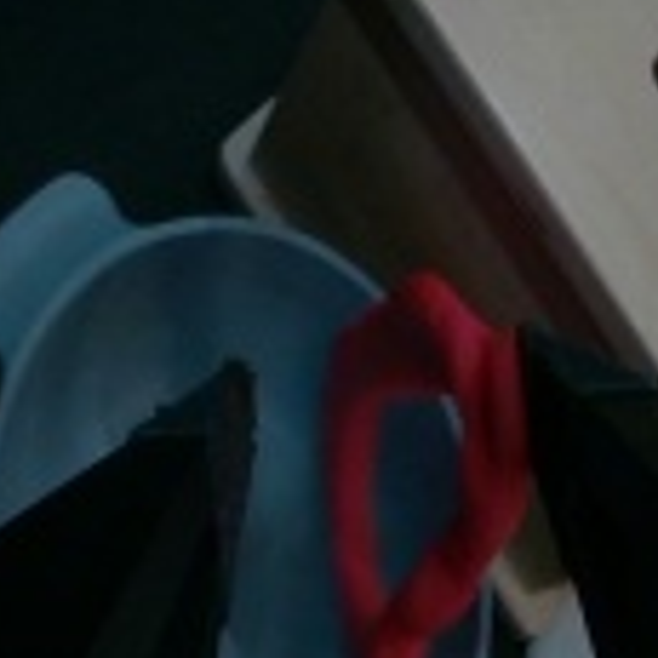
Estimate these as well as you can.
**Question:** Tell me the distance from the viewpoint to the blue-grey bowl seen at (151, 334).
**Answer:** 262 millimetres

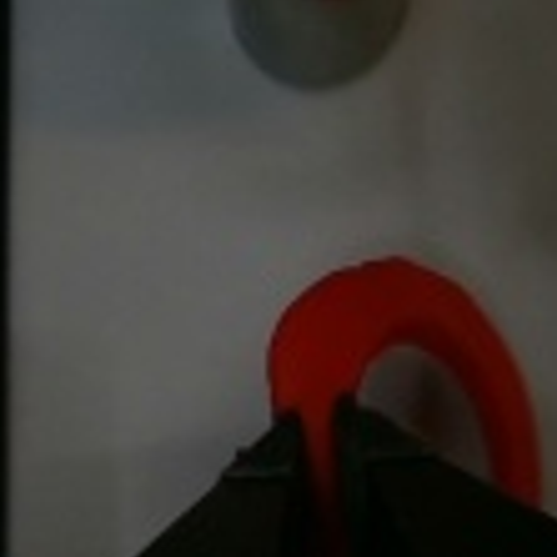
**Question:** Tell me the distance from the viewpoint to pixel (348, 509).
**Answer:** 128 millimetres

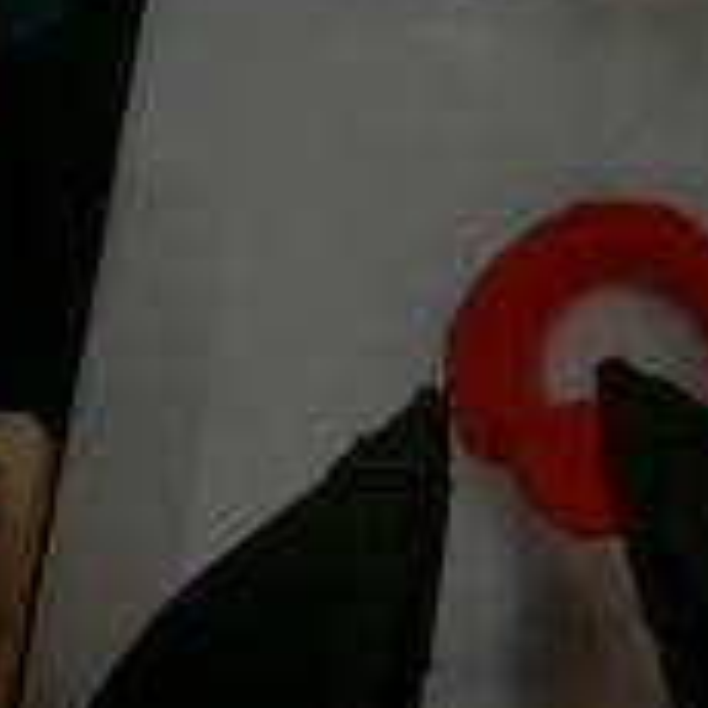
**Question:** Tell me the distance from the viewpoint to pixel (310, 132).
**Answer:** 215 millimetres

